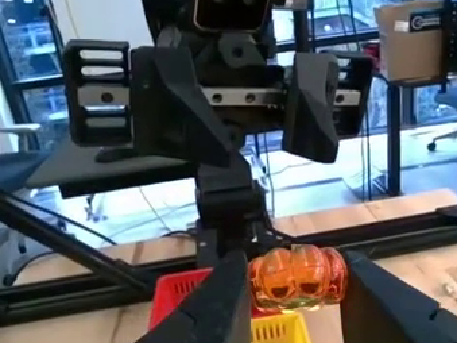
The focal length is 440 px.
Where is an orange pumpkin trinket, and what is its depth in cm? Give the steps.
Pixel: (297, 277)
Edge pixels: (295, 245), (301, 306)
Span in pixels = sqrt((301 - 295)**2 + (306 - 245)**2) = 61 px
Physical span ~ 1.4 cm
Distance from the camera = focal length * physical span / span in pixels = 440 * 1.4 / 61 = 10.1 cm
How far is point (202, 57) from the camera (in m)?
0.26
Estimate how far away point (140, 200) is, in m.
3.03
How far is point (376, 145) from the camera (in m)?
3.46
